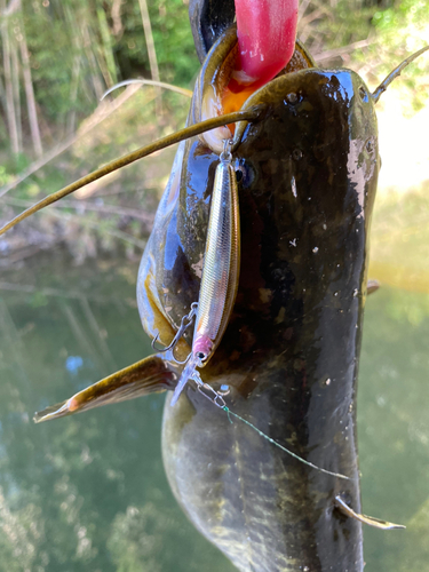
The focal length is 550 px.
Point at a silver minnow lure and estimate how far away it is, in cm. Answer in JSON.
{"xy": [215, 271], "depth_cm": 19.9}
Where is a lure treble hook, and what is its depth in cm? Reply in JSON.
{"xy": [179, 333], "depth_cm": 23.6}
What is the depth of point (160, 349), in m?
0.26
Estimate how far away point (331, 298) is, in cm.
23.4
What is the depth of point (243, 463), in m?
0.29
